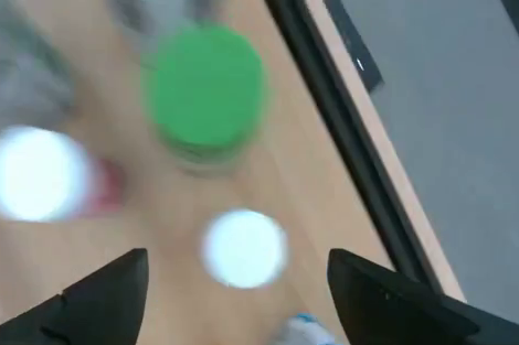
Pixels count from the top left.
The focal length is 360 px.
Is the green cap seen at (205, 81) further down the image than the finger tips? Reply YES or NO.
NO
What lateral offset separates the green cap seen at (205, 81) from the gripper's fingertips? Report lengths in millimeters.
left 12 millimeters
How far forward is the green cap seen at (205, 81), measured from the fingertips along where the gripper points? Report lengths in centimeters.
3.3 centimeters
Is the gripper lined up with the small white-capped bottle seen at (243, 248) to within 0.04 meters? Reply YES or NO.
YES
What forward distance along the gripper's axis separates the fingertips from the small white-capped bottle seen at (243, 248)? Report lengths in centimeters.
3.8 centimeters
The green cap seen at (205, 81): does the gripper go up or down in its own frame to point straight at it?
up
